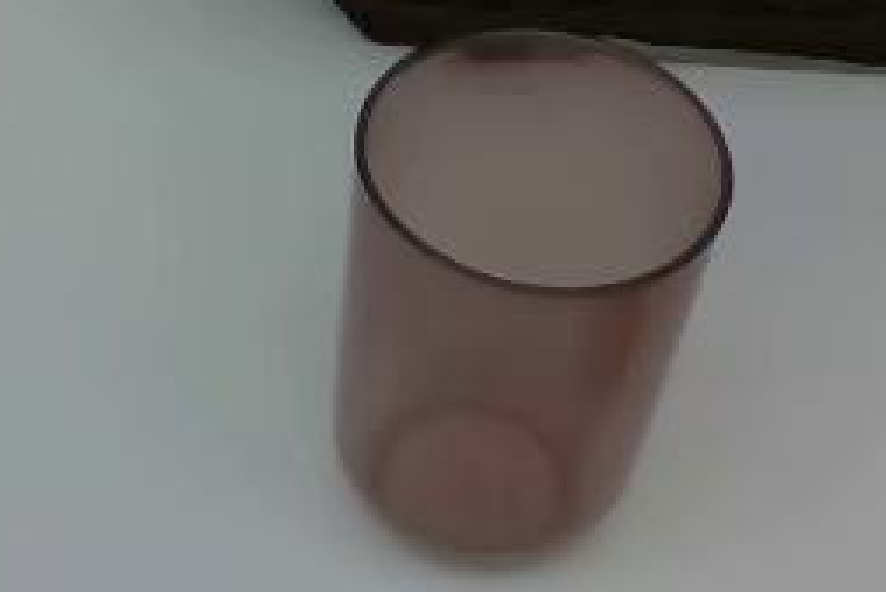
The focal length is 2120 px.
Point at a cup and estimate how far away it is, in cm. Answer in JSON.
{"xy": [537, 169], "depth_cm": 43.5}
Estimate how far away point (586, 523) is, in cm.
45.2
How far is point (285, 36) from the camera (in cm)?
56.5
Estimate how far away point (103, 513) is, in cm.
46.3
